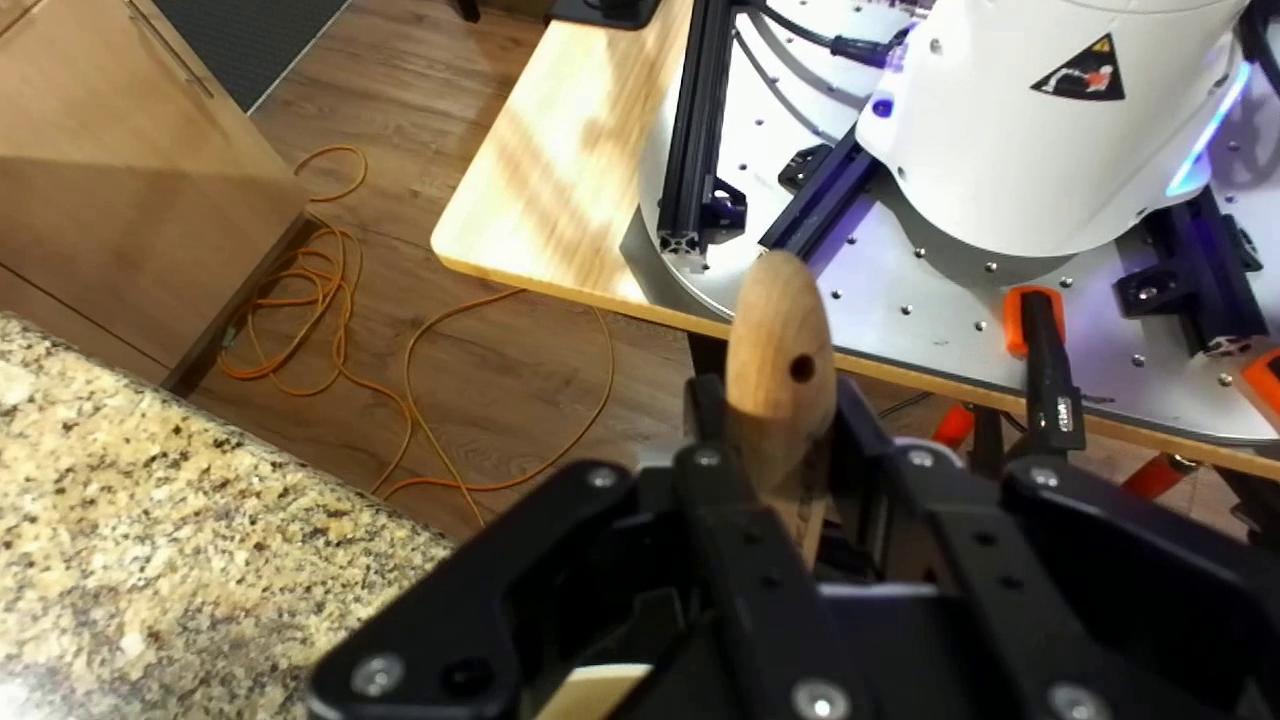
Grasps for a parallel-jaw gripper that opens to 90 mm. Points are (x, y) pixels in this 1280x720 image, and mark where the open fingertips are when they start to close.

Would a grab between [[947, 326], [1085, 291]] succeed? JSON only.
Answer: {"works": false, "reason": "slips"}

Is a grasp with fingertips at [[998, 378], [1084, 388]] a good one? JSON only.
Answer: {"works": true}

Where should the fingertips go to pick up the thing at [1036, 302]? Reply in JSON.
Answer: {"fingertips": [[1003, 367], [1078, 373]]}

